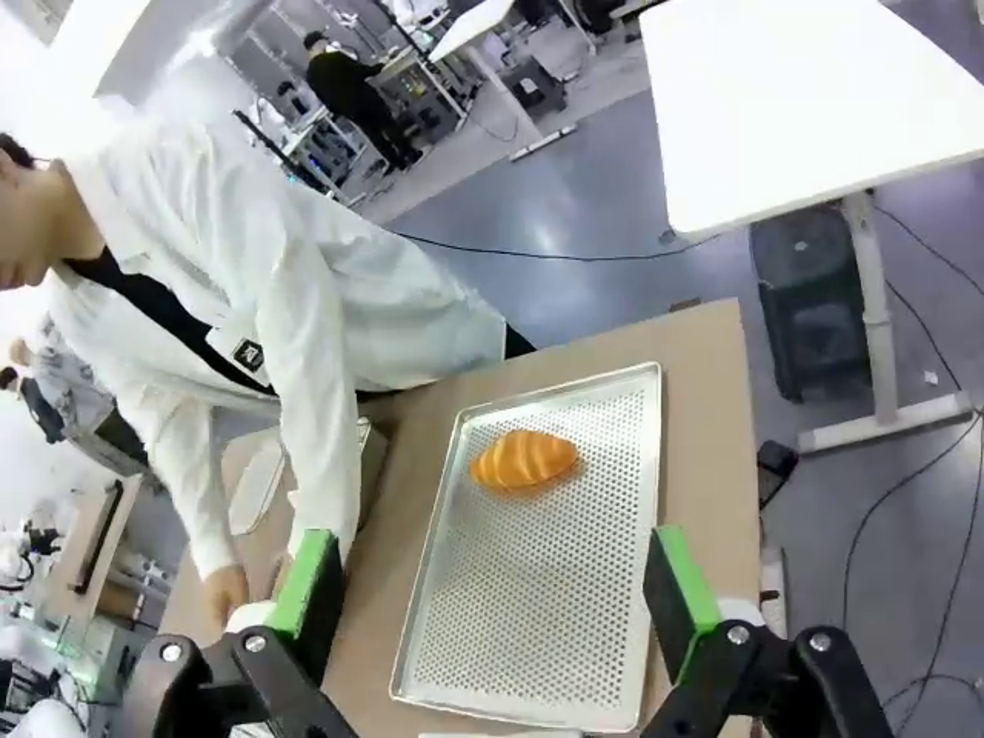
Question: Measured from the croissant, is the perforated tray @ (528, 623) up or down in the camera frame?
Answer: Down.

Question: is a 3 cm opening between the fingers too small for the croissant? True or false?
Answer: True.

